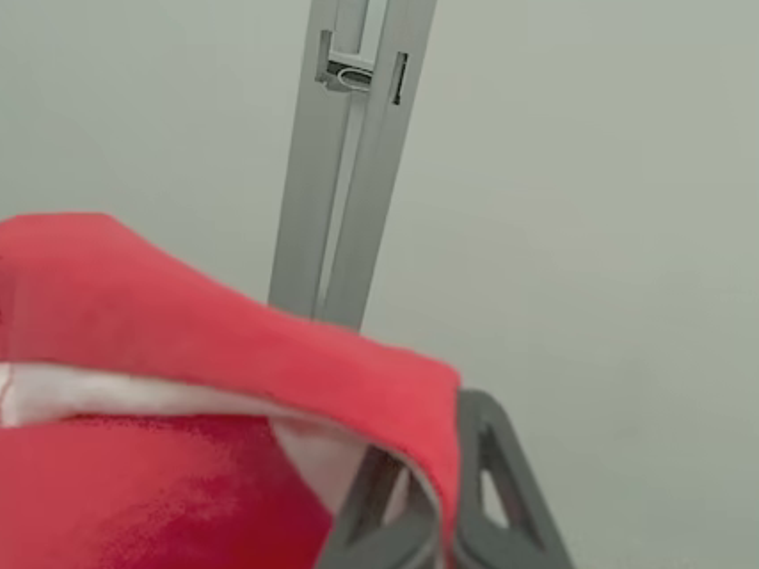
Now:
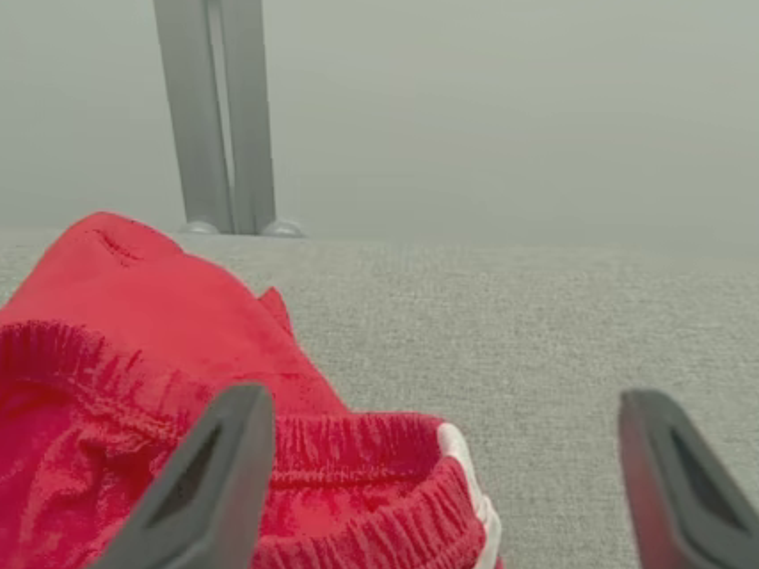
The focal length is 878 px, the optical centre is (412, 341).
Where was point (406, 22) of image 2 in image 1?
[532, 229]
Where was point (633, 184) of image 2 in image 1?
[720, 438]
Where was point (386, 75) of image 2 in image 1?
[498, 273]
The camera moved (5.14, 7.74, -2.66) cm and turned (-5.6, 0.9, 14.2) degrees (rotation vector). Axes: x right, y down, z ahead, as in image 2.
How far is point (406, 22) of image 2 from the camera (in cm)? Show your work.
In image 1: (532, 229)
Lens distortion: small
Corrected for the turn = (532, 229) rotated by (5.6, -0.9, -14.2) degrees = (478, 117)
Shift in y = 117 - 22 = 95 px
Pixels from centre = 117 - 341 = -224 px
Depth = (focal length × move down - pixels from centre × move ahead) / shift = (878 × 7.74 - (-224) × (-2.66)) / 95 = (6795.72 - 595.84) / 95 = 6199.88 / 95 = 65.3 cm
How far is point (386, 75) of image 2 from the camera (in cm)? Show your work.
In image 1: (498, 273)
Lens distortion: small
Corrected for the turn = (498, 273) rotated by (5.6, -0.9, -14.2) degrees = (455, 169)
Shift in y = 169 - 75 = 94 px
Pixels from centre = 169 - 341 = -172 px
Depth = (focal length × move down - pixels from centre × move ahead) / shift = (878 × 7.74 - (-172) × (-2.66)) / 94 = (6795.72 - 457.52) / 94 = 6338.2 / 94 = 67.4 cm
